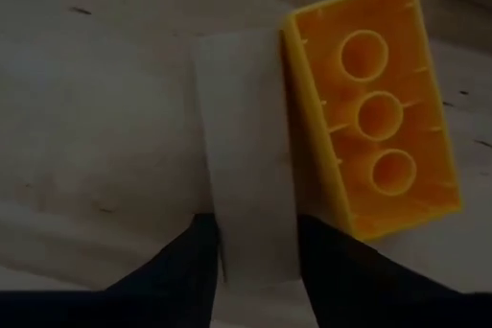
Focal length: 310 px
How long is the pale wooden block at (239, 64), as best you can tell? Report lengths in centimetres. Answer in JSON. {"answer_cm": 8}
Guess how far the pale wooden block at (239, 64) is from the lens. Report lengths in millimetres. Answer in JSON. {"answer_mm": 87}
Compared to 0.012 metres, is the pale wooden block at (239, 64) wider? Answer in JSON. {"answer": true}
